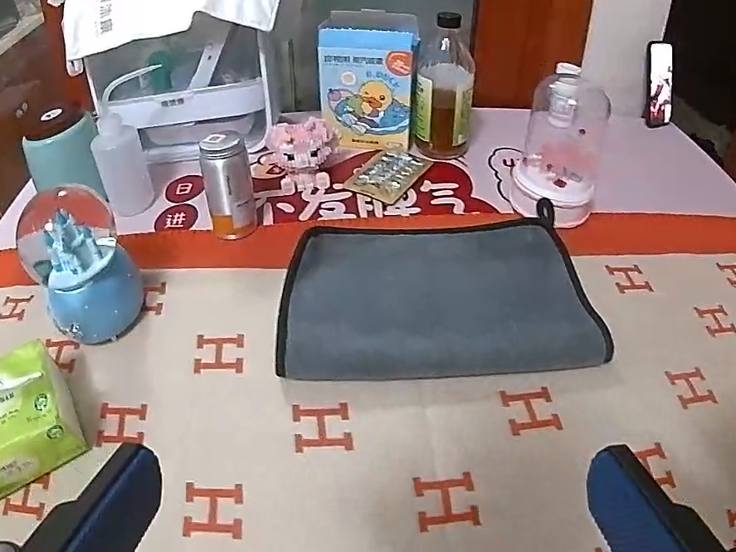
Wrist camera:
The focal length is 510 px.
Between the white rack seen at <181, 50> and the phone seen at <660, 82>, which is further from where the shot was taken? phone
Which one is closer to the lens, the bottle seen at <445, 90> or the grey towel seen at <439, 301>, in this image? grey towel
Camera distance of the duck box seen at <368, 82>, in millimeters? 614
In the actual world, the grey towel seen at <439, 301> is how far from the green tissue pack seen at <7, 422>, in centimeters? 39.3
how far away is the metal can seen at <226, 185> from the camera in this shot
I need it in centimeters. 50.6
